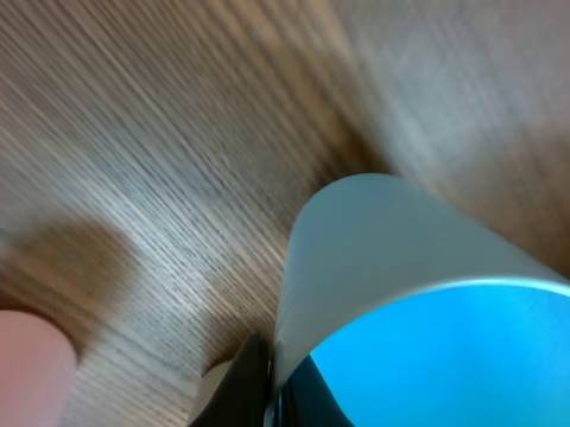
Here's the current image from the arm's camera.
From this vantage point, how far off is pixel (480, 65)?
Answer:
Estimated at 13.9cm.
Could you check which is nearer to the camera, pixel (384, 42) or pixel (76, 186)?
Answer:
Going with pixel (384, 42).
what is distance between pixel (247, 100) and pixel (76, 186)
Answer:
Just about 7.9cm.
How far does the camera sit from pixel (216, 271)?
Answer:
It's about 17.8cm away.
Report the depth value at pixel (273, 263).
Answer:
The camera is 17.7cm from pixel (273, 263).
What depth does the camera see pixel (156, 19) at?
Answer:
Around 12.9cm.
